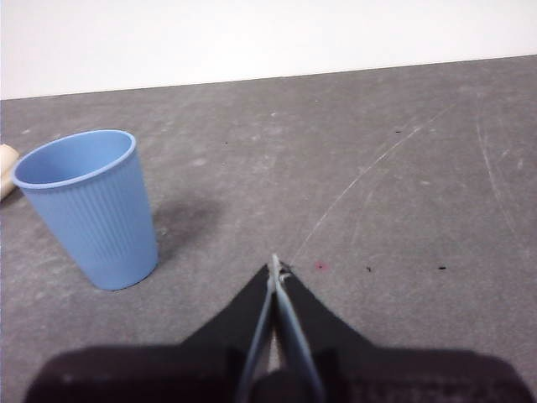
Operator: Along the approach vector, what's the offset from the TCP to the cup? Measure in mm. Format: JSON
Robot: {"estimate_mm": 114}
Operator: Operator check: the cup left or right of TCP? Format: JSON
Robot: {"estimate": "left"}
